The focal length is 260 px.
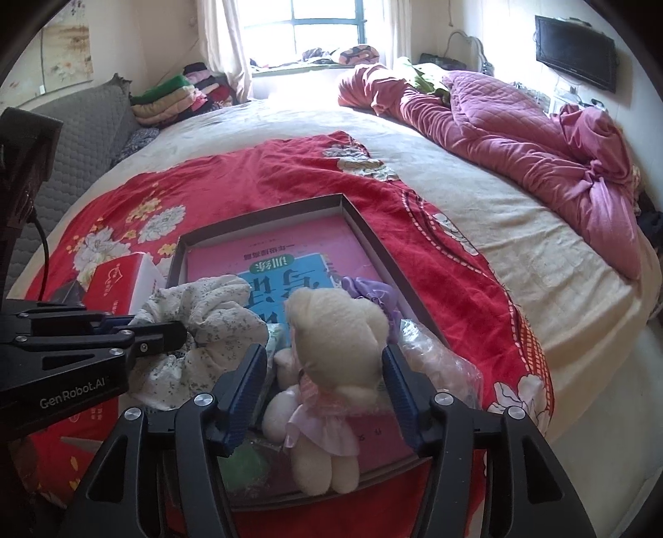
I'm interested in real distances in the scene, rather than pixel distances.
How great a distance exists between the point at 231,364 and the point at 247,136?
801mm

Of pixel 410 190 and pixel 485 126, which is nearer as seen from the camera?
pixel 410 190

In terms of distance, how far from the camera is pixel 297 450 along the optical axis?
10.8 cm

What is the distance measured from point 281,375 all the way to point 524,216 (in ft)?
1.48

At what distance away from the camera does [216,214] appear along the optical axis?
377 millimetres

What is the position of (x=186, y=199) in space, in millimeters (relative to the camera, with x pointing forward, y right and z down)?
(438, -280, -168)

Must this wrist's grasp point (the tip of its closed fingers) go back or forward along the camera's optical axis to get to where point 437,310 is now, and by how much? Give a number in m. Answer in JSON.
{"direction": "forward", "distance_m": 0.101}

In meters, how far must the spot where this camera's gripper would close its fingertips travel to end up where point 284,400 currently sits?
0.04

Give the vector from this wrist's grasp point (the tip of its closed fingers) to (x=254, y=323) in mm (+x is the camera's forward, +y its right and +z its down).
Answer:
(13, -43, -14)

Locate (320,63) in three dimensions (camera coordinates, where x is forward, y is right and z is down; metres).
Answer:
(2.079, -0.075, -2.467)

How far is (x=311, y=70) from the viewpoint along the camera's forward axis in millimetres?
2051

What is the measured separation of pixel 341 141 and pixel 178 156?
1.834 ft

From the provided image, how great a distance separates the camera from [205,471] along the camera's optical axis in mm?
44

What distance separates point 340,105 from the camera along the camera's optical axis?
0.95m

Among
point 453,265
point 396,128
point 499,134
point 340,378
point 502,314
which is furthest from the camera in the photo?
point 396,128

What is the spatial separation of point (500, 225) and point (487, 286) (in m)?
0.16

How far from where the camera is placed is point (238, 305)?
0.484ft

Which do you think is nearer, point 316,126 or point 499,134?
point 499,134

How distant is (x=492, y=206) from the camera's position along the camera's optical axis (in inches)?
13.95

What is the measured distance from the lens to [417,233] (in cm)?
30.2

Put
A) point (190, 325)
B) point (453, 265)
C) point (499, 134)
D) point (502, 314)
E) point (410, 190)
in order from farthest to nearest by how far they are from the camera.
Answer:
1. point (499, 134)
2. point (410, 190)
3. point (453, 265)
4. point (502, 314)
5. point (190, 325)

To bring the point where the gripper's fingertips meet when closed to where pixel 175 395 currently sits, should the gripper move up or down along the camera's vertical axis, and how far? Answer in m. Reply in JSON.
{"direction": "down", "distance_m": 0.024}

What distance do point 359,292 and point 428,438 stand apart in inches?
4.25

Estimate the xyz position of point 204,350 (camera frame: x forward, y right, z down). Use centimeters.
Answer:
(13.0, -6.9, 3.8)

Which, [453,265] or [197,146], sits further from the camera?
[197,146]

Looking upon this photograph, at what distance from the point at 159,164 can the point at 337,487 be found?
3.077 feet

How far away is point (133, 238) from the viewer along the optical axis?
37.1cm
